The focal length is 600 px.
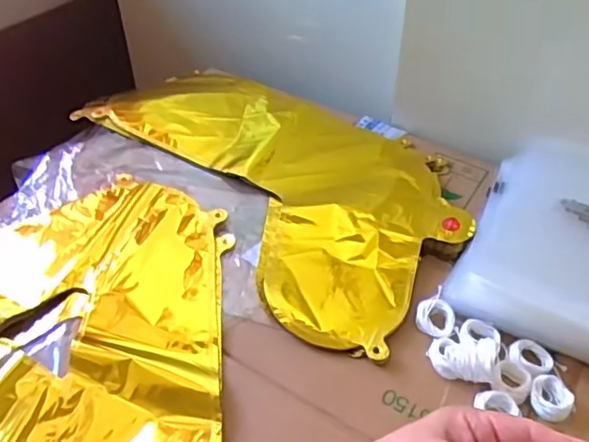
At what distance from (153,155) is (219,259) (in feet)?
0.560

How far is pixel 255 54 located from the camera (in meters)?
0.947

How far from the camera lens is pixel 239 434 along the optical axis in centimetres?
38.3

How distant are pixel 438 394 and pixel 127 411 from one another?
0.210 m

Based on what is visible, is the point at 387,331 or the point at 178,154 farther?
the point at 178,154

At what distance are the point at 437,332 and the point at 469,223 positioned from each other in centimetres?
11.1

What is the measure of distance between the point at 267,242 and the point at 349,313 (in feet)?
0.329

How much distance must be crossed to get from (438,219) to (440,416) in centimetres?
21.4

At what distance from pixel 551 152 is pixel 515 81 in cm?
16.9

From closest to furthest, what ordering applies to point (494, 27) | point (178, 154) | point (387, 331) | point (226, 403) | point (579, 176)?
point (226, 403)
point (387, 331)
point (579, 176)
point (178, 154)
point (494, 27)

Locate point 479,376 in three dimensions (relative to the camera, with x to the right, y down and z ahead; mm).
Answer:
(123, 103, 404)

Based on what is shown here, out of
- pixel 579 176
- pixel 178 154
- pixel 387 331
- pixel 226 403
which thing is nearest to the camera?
pixel 226 403

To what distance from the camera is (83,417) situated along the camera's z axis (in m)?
0.402

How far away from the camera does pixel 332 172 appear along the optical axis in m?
0.575

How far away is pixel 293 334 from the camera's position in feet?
1.449

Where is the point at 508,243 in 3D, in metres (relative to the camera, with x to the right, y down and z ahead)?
(0.171, 0.018, 0.481)

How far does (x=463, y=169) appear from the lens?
59.2 cm

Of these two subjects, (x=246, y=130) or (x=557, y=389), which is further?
(x=246, y=130)

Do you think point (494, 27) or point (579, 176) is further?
point (494, 27)

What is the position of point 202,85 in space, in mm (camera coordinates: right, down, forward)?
(-110, -162, 710)

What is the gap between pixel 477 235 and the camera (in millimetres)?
495

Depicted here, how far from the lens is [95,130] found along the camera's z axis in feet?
2.092

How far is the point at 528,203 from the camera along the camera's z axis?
515 millimetres
